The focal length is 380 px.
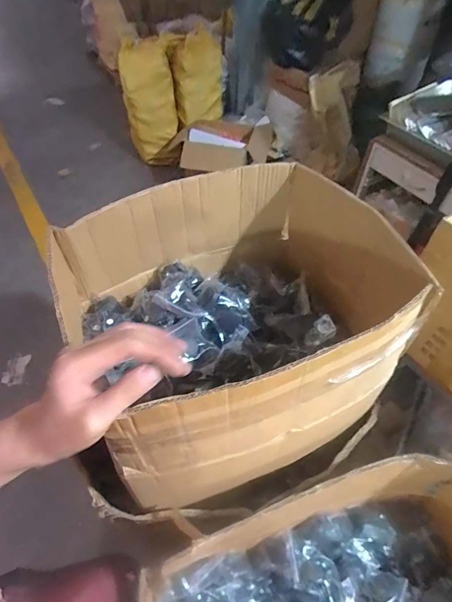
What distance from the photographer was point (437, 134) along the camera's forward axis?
1.25m

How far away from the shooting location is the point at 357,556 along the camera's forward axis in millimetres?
666

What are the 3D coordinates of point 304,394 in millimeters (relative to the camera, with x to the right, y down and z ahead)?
(91, 111, 438)

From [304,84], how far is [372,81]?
18.19 inches

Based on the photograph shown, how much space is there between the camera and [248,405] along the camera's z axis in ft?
1.31

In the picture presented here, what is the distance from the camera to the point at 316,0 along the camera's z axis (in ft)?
6.19

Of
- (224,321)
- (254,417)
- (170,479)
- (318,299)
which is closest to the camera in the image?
(254,417)

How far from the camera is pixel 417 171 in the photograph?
1.31 metres

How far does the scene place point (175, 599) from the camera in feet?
2.00

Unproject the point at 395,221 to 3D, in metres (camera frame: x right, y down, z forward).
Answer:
(0.620, -0.286, 1.415)

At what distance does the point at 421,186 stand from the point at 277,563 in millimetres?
1207

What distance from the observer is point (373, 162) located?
143.8 cm

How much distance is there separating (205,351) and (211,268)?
0.750ft

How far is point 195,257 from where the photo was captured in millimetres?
747

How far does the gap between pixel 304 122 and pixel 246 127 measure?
34.3cm

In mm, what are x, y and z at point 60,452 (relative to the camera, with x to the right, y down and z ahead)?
(-135, 125, 298)

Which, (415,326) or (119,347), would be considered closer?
(119,347)

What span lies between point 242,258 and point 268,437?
40.7 cm

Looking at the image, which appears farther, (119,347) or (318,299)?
(318,299)

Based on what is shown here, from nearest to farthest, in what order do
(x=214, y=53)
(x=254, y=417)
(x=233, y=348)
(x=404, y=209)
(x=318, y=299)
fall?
(x=254, y=417)
(x=233, y=348)
(x=318, y=299)
(x=404, y=209)
(x=214, y=53)

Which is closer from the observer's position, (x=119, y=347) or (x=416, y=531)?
(x=119, y=347)

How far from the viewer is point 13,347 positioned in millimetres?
1770

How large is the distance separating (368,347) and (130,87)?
214.1cm
